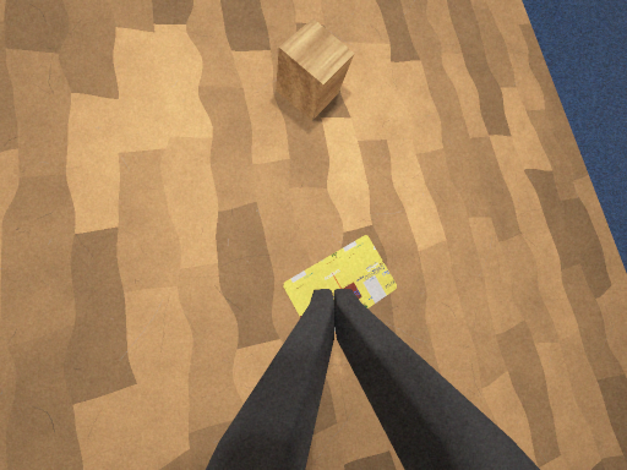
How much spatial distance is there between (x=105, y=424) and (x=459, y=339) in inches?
10.65

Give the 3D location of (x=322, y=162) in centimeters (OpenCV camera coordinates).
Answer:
(0.8, -6.6, 22.1)

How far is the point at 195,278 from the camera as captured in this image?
0.18 meters

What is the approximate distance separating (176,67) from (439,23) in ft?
0.97

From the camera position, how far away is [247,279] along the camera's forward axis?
0.620ft

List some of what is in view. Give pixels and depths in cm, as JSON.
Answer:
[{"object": "cube", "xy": [311, 69], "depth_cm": 18.6}, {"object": "card", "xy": [344, 272], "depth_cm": 20.5}]

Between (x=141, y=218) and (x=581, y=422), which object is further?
(x=581, y=422)

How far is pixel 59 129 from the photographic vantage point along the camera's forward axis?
0.18 meters

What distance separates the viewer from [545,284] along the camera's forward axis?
0.810 feet

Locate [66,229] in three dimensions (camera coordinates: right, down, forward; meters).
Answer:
(-0.173, -0.004, 0.170)

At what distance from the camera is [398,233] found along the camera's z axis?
224 mm

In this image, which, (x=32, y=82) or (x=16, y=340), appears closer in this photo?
(x=16, y=340)

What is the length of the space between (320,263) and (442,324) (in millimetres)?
123

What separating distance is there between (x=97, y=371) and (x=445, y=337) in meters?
0.26

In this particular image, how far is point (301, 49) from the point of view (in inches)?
7.39

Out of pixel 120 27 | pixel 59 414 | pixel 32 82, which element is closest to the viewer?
pixel 59 414

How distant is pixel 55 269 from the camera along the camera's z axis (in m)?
0.17

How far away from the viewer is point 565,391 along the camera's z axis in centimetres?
22.8
